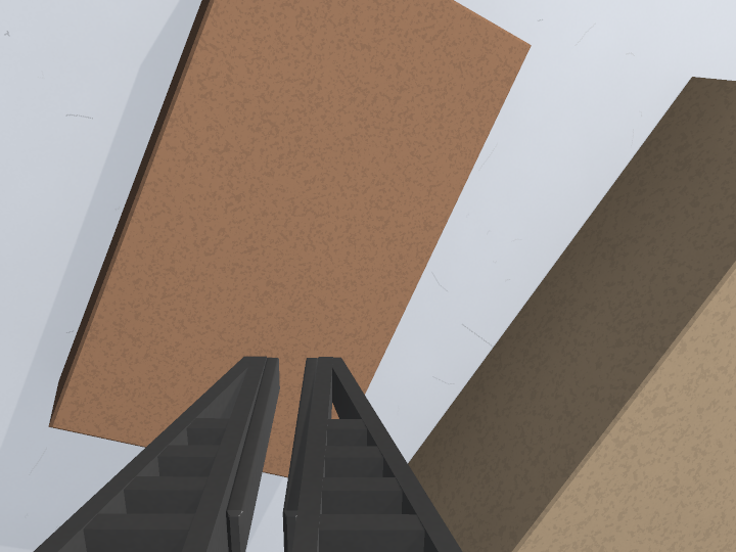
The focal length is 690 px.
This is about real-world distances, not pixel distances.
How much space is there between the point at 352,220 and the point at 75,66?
0.08 m

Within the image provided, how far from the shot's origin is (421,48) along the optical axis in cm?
16.9

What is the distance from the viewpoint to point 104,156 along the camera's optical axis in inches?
7.09

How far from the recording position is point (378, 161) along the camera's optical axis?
0.17 meters

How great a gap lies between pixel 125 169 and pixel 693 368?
0.16 metres

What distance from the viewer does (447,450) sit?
229 millimetres

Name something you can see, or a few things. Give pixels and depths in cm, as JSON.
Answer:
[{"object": "box", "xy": [283, 203], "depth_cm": 17.1}]

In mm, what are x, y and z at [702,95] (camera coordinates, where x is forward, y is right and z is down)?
(216, 105, -57)

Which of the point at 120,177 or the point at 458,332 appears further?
the point at 458,332

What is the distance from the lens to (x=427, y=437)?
0.790 feet

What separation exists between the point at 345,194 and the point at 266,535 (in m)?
0.13

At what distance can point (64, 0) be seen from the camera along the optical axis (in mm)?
166

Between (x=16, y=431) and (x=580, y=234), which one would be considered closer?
(x=16, y=431)

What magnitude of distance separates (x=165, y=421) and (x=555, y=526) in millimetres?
109

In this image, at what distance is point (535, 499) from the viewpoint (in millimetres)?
190

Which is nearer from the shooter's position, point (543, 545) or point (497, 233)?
point (543, 545)

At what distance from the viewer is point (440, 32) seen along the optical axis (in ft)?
0.55

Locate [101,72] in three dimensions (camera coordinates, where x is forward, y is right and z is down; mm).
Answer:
(173, -67, -51)
